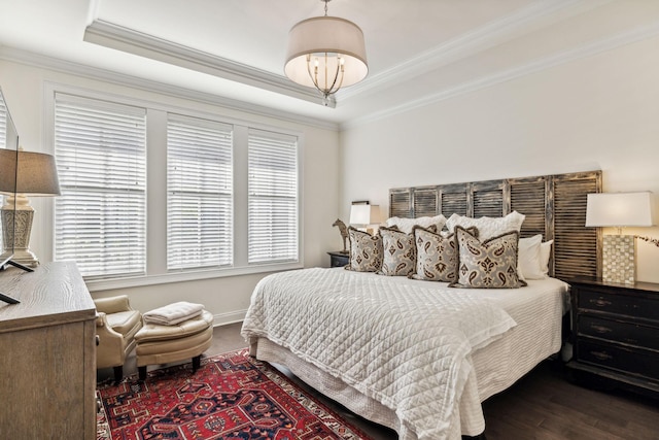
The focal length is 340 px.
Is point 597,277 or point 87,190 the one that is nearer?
point 597,277

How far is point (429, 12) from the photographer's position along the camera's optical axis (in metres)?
2.61

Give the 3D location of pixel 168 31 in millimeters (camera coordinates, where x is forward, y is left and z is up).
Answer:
(2875, 1363, 1593)

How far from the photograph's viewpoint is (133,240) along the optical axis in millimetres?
3570

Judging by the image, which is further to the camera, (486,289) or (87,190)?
(87,190)

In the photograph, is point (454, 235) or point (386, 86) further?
point (386, 86)

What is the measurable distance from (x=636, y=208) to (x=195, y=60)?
3888 millimetres

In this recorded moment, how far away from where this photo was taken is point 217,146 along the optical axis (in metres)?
4.18

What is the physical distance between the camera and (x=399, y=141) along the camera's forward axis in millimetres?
4480

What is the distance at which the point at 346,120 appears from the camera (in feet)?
16.7

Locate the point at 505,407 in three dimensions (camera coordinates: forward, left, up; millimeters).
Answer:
(2264, -1169, -1248)

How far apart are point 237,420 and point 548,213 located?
121 inches

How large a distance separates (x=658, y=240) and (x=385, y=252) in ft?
6.82

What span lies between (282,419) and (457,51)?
3264 millimetres

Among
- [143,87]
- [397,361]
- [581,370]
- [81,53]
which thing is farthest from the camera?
[143,87]

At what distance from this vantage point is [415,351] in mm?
1717

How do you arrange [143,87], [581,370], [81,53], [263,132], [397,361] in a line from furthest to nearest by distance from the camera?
1. [263,132]
2. [143,87]
3. [81,53]
4. [581,370]
5. [397,361]

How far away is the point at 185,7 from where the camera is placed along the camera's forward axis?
2553 mm

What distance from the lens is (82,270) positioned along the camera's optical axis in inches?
129

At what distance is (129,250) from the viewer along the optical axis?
11.6 ft

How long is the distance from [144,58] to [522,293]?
3667 millimetres

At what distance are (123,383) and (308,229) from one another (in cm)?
295

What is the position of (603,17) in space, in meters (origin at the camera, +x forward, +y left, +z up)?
(2.49, -2.01, 1.48)
